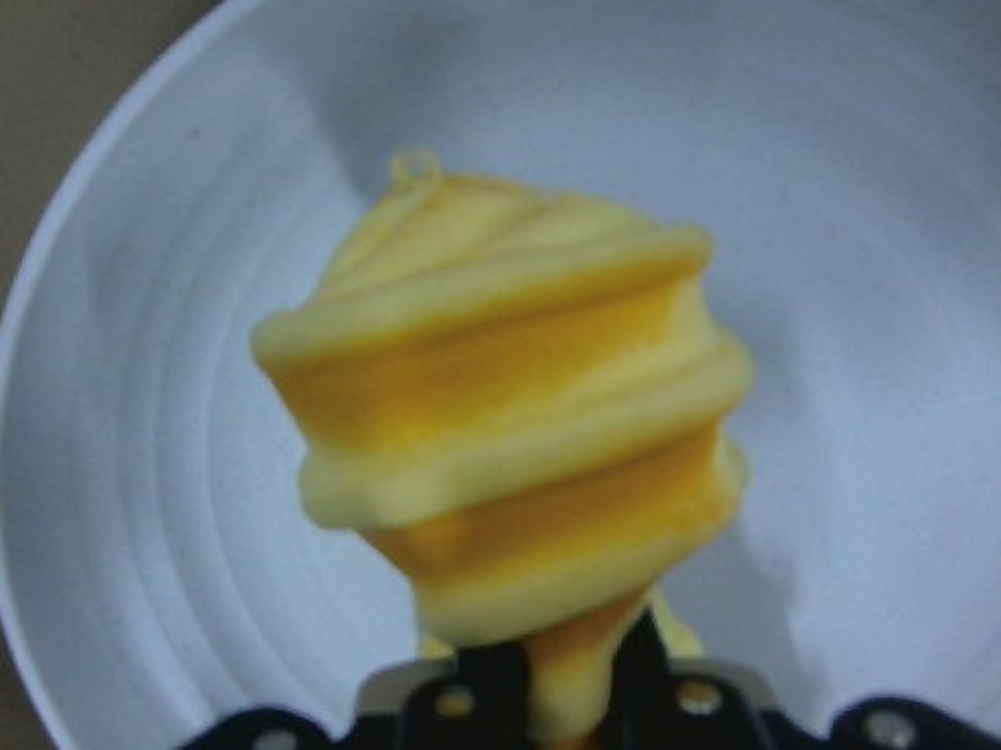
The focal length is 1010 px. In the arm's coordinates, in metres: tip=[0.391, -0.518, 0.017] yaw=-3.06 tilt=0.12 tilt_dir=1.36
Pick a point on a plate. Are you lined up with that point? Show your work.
Plate: pixel (823, 62)
Where the gripper would land: (541, 543)
Offset right in the picture ≈ 0.043 m
Offset up in the picture ≈ 0.085 m
Picture right, in the arm's axes = (cos(yaw), sin(yaw)) = (cos(-3.06), sin(-3.06)) = (-0.997, -0.082)
Picture up, in the arm's axes = (-sin(yaw), cos(yaw)) = (0.082, -0.997)
Move = offset right × picture right + offset up × picture up = 0.043 × (-0.997, -0.082) + 0.085 × (0.082, -0.997) = (-0.036, -0.088) m
New position = tip + move = (0.391, -0.518) + (-0.036, -0.088) = (0.355, -0.606) m
Distance to move = √((-0.036)² + (-0.088)²) = 0.095 m
Lined up (within 0.02 m)? 0.095 ≥ 0.02, so no
